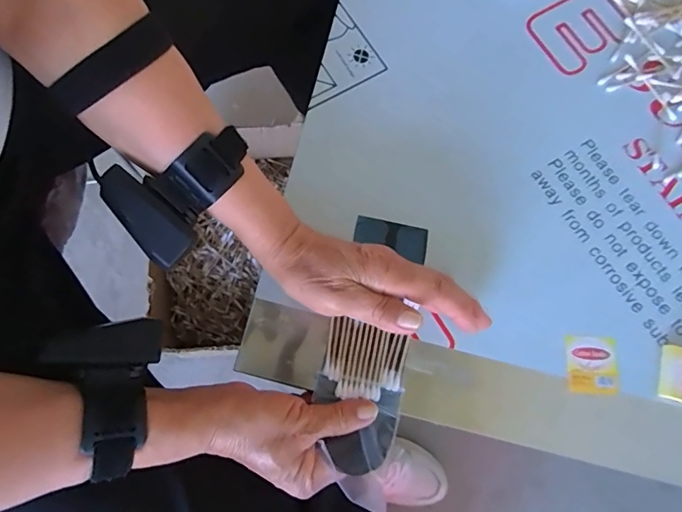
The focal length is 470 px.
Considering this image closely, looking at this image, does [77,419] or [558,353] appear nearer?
[77,419]

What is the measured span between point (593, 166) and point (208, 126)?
0.325 metres

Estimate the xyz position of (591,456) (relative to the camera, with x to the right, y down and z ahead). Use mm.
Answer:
(184, 148, 355)

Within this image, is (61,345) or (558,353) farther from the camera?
(558,353)

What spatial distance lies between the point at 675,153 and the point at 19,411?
0.529 meters

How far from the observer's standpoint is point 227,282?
73.5cm

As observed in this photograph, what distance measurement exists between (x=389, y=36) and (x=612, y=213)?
0.864 ft

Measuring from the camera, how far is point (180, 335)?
74.4 centimetres

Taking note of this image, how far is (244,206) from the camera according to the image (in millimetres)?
304

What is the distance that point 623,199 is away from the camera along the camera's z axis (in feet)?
1.346

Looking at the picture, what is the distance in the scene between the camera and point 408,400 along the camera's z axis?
0.358m

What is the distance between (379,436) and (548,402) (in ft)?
0.439

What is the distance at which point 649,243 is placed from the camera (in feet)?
1.320

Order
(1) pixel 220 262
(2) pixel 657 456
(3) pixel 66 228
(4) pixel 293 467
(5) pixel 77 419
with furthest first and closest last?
(1) pixel 220 262 > (3) pixel 66 228 > (2) pixel 657 456 > (4) pixel 293 467 > (5) pixel 77 419

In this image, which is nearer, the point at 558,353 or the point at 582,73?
the point at 558,353

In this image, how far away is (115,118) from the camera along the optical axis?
0.898 feet

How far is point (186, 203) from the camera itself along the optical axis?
0.994 feet

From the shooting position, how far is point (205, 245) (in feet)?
2.404

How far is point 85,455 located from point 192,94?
222 mm

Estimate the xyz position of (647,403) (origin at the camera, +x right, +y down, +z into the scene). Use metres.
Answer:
(0.231, 0.112, 0.367)

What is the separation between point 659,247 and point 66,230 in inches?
20.08

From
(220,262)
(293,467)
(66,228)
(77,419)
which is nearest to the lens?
(77,419)

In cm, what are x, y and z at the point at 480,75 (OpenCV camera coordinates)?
(12.9, -16.8, 44.2)
